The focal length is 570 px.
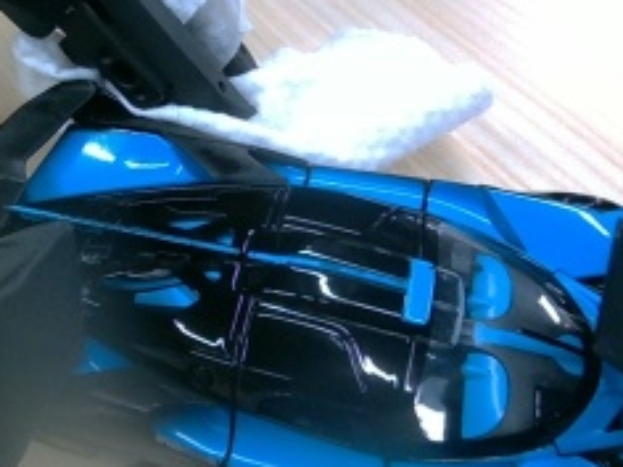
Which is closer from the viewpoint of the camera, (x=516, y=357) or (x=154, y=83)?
(x=516, y=357)

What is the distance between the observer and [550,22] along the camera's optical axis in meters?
0.18

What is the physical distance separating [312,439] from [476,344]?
1.21 inches

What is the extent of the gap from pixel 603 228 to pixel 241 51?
8.8 cm

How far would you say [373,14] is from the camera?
18.5 cm

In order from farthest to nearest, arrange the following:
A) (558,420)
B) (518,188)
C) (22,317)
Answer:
(518,188), (558,420), (22,317)

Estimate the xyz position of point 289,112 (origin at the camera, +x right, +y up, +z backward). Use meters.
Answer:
(-0.005, 0.028, -0.132)

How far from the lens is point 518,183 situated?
14.7 centimetres

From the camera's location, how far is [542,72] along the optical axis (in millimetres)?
170

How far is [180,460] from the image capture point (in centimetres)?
9.0

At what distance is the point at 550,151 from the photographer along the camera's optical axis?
153mm

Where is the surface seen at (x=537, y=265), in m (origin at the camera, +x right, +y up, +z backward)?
(0.041, -0.006, -0.107)

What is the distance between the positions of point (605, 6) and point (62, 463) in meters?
0.20

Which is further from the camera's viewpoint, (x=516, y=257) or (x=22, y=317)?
(x=516, y=257)

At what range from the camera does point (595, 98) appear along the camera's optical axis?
6.45 inches

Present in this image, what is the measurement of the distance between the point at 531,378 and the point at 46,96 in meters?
0.11

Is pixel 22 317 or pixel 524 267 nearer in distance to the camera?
pixel 22 317

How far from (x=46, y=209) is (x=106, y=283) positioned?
0.02 meters

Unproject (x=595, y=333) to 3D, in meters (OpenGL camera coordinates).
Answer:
(0.048, -0.017, -0.099)

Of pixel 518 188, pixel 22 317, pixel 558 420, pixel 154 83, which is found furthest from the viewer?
pixel 518 188

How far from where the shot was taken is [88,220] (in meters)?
0.10

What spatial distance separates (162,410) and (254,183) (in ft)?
0.14

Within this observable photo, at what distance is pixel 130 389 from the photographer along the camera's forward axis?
0.09 m
